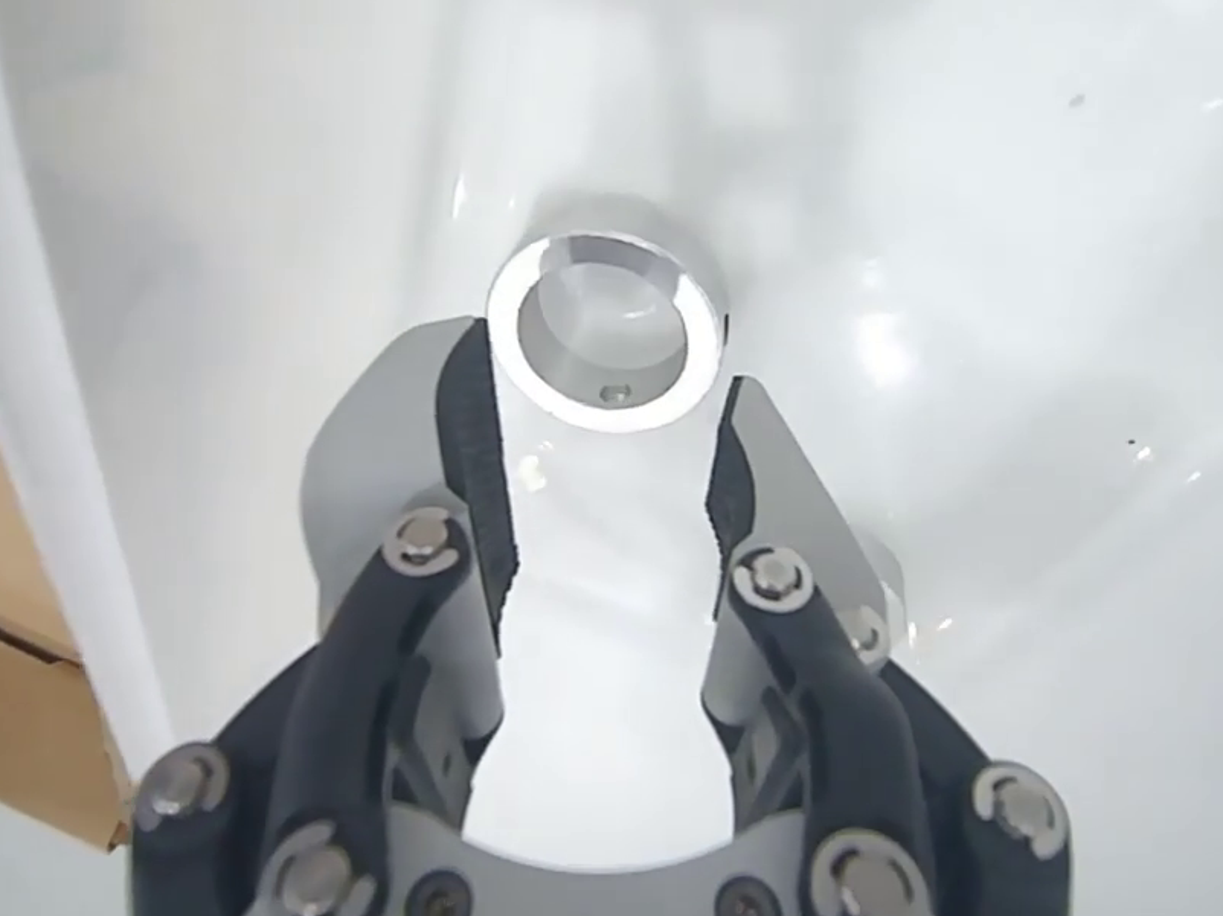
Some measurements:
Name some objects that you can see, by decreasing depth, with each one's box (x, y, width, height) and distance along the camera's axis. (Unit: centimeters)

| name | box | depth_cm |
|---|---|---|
| silver metal ring | [486, 209, 241, 224] | 16.7 |
| silver metal ring | [971, 762, 98, 99] | 7.0 |

